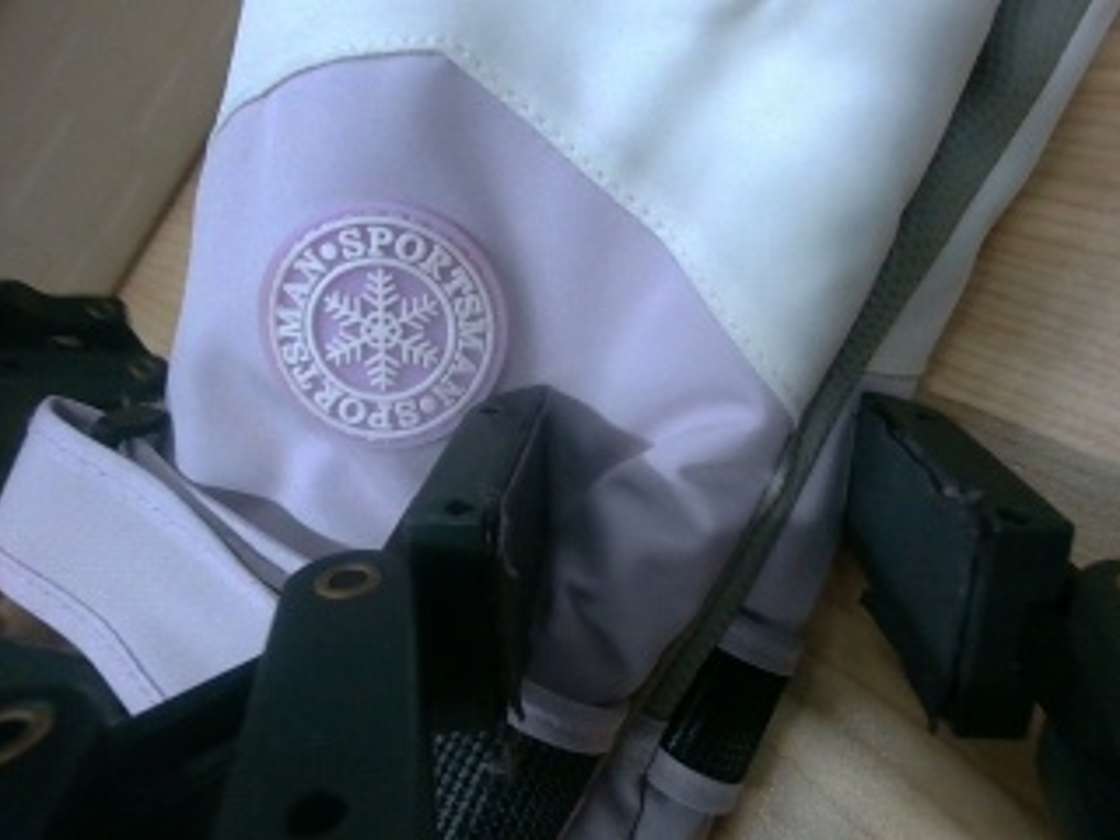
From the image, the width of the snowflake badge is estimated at 3.1cm.
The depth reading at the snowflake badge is 10.2cm.
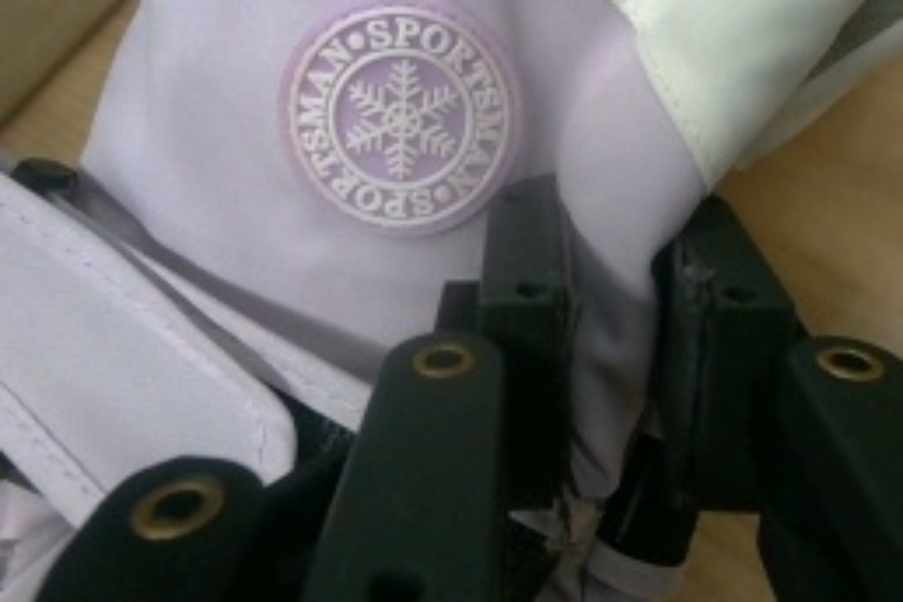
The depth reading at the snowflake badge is 9.0cm.
